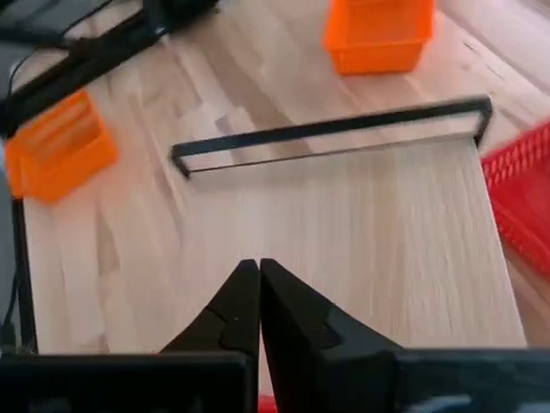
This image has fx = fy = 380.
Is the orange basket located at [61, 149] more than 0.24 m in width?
no
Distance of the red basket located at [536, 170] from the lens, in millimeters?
350 mm
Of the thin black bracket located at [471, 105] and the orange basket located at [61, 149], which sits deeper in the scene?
the orange basket
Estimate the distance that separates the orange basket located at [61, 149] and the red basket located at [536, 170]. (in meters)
0.591 m
